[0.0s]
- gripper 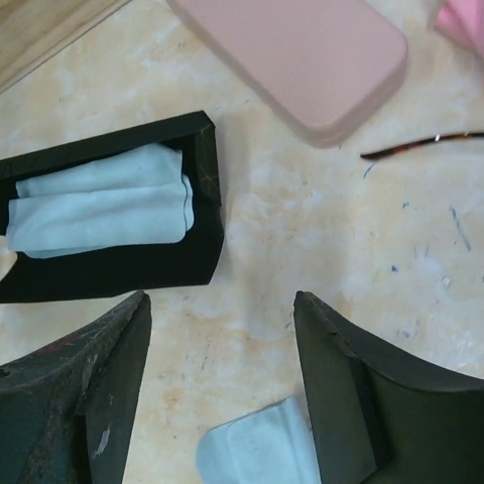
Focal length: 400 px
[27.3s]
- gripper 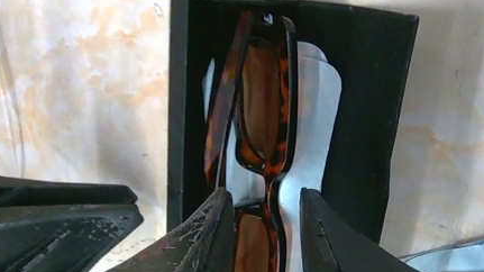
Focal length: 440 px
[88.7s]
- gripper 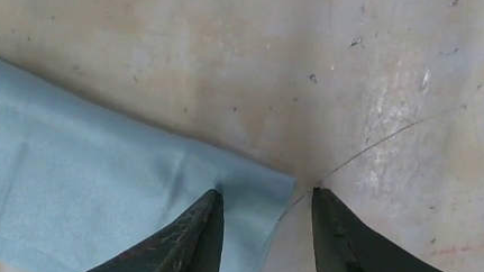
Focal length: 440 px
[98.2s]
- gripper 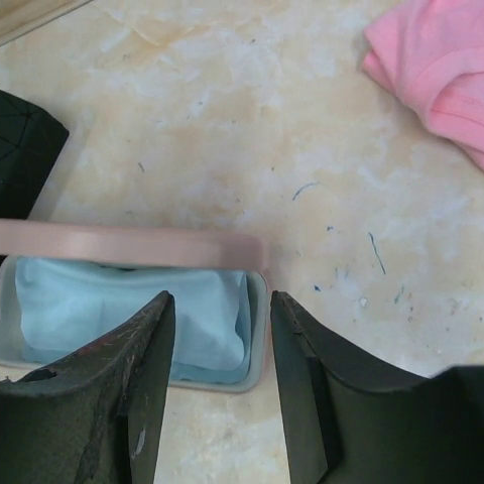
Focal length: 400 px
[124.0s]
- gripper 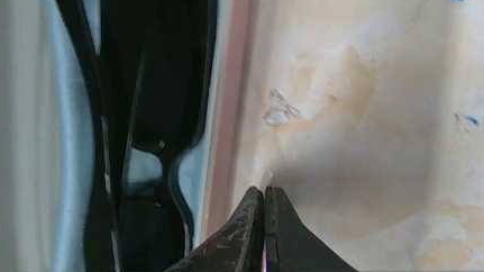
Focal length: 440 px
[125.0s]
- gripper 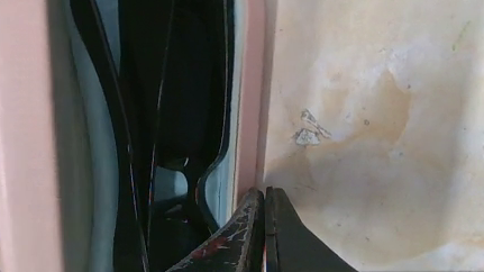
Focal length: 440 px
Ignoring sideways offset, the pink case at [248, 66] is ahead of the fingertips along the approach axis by 1.0 inches.
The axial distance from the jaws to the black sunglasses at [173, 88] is 0.9 inches.
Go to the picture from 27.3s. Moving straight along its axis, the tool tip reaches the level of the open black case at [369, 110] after 1.3 inches.
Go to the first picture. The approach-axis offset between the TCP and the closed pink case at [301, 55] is 5.3 inches.
